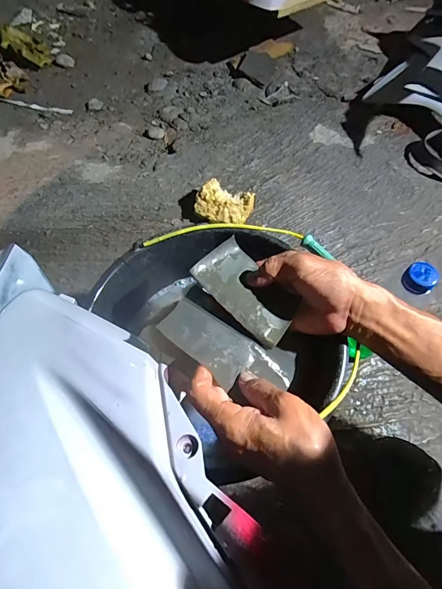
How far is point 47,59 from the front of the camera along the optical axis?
997 mm

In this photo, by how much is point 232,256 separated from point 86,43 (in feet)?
3.668

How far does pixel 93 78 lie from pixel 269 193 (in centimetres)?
67.9

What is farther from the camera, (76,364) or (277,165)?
(277,165)

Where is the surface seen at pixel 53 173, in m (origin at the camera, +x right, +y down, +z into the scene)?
(-0.371, -0.269, 0.768)

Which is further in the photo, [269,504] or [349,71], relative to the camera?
[349,71]

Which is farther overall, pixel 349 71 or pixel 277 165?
pixel 349 71

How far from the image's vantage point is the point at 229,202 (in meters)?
0.675

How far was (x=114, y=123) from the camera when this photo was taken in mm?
885

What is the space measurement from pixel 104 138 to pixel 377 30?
1.020m

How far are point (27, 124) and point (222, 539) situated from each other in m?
0.967

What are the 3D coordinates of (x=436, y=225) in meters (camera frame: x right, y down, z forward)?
(0.428, -0.138, 0.692)

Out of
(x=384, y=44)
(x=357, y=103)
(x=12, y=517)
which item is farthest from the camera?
(x=384, y=44)

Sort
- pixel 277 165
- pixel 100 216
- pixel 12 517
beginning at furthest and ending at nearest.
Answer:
pixel 277 165 → pixel 100 216 → pixel 12 517

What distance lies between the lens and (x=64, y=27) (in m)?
1.087

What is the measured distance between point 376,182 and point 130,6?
108.8 cm

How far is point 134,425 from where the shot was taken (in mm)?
277

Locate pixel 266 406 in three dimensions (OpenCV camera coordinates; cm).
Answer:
(3.7, 8.9, 28.5)

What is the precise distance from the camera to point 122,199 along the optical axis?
2.383ft

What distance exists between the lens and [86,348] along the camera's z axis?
1.037 ft

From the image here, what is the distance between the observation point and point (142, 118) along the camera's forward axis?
2.979 ft

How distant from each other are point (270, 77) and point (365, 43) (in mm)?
383

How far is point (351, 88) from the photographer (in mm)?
971
